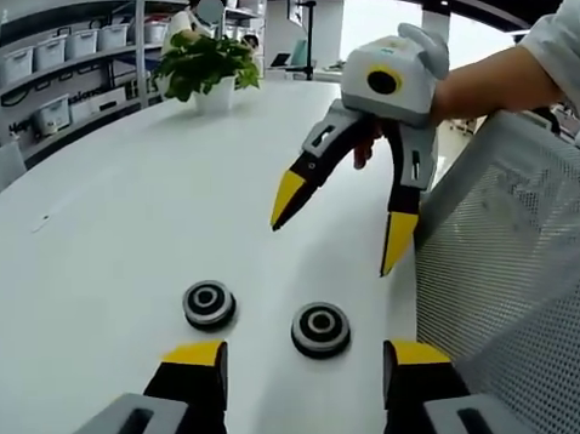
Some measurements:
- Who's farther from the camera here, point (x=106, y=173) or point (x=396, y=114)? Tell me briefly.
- Farther: point (x=106, y=173)
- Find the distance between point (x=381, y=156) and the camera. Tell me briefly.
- Looks like 0.485 m.
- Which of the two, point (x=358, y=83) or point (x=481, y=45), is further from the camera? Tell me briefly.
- Point (x=481, y=45) is further.
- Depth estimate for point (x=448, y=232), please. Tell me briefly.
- About 0.267 m.
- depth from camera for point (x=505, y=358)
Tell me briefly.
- It's 0.128 m away.
